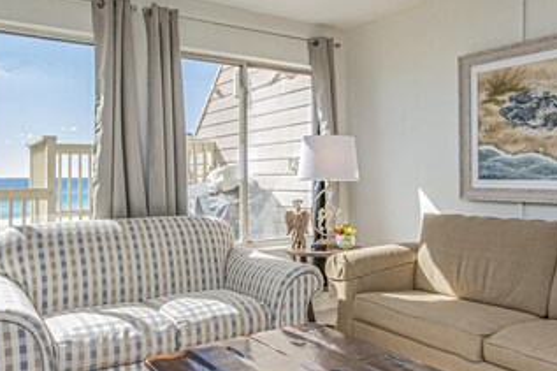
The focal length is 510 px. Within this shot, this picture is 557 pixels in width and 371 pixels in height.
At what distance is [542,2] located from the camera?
10.1 ft

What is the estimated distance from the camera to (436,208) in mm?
3753

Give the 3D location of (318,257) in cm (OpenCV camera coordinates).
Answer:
(29, 50, 357)

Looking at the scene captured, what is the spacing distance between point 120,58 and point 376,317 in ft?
7.51

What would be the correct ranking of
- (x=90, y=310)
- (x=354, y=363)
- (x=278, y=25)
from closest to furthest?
1. (x=354, y=363)
2. (x=90, y=310)
3. (x=278, y=25)

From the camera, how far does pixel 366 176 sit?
438 centimetres

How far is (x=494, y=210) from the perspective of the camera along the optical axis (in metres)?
3.37

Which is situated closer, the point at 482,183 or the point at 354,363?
the point at 354,363

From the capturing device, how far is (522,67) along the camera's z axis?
10.3 ft

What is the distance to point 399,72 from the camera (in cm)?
406

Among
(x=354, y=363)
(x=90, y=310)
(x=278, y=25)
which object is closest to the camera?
(x=354, y=363)

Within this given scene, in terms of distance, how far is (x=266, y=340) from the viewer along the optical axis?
7.35 feet

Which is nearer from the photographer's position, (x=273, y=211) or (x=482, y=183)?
(x=482, y=183)

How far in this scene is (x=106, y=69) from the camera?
3.28 meters

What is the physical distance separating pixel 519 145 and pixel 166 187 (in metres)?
2.31

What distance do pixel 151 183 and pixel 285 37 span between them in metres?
1.73

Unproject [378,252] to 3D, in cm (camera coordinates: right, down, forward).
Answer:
(65, 42, 328)

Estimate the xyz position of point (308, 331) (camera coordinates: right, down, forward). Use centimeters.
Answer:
(14, 66, 236)

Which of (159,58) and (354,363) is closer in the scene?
(354,363)

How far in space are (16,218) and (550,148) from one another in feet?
10.9

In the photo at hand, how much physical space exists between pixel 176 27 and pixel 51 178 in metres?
1.32

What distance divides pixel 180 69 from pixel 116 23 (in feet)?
1.64

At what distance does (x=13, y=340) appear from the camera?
6.87 feet
